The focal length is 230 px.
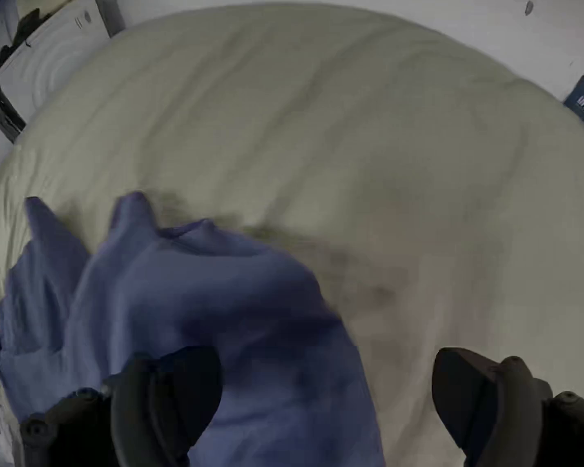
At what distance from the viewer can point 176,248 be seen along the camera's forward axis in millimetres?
131

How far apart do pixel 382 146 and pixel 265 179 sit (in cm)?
8.9

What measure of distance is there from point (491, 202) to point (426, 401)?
5.77 inches

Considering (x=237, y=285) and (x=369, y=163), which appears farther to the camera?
(x=369, y=163)

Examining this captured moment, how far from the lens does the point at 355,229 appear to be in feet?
0.430

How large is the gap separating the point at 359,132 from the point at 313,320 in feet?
0.457

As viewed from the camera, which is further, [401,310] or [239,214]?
[239,214]

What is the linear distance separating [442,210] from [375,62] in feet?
0.702

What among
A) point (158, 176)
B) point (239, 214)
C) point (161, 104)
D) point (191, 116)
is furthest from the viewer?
point (161, 104)

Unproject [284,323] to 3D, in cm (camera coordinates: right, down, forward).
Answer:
(-0.5, 4.6, 11.4)

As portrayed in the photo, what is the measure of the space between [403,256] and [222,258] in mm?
102

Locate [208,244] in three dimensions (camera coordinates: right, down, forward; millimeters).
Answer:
(-49, 6, 131)

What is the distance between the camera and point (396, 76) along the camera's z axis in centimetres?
20.3

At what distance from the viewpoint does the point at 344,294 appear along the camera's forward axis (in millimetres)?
117

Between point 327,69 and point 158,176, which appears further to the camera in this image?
point 327,69

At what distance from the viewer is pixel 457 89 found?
7.70 inches

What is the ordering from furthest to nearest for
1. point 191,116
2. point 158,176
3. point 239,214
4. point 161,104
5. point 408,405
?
point 161,104
point 191,116
point 158,176
point 239,214
point 408,405

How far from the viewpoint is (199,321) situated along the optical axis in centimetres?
11.0

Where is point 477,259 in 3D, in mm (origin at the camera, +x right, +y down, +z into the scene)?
(117, 16, 114)

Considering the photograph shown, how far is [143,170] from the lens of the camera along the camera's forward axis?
17.0cm

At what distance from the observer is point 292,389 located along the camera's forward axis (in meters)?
0.100

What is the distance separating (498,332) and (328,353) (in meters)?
0.107

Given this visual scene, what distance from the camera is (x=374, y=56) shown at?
22.8 centimetres
